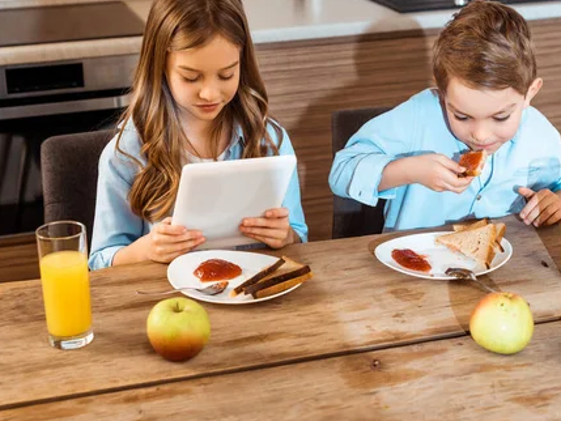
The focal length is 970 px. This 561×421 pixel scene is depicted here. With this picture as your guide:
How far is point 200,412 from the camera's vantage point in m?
1.25

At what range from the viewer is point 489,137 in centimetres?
183

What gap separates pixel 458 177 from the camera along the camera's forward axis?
1.78 meters

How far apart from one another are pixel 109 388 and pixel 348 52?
5.69ft

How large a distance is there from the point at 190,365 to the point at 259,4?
6.27 ft

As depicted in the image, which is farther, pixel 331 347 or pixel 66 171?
pixel 66 171

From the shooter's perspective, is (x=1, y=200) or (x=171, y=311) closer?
(x=171, y=311)

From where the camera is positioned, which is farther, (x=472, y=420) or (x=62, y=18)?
(x=62, y=18)

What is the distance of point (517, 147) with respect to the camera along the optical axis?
6.71 feet

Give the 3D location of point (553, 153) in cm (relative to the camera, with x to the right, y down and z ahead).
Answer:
(59, -12, 206)

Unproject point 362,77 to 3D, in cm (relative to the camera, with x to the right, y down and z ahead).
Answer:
(24, -39, 287)

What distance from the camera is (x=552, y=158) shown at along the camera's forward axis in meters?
2.06

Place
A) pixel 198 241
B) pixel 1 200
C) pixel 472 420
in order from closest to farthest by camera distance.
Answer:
1. pixel 472 420
2. pixel 198 241
3. pixel 1 200

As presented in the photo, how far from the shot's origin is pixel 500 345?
1.35 metres

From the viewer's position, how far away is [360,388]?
1.29 meters

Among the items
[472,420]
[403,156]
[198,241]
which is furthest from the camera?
[403,156]

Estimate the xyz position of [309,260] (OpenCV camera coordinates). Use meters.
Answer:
(0.05, 0.09, 1.68)

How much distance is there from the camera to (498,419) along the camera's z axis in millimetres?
1220

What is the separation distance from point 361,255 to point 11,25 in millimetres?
1606

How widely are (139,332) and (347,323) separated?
308mm

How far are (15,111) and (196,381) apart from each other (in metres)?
1.55

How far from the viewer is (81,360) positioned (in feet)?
4.53

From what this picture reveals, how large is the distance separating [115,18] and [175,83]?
1155 mm
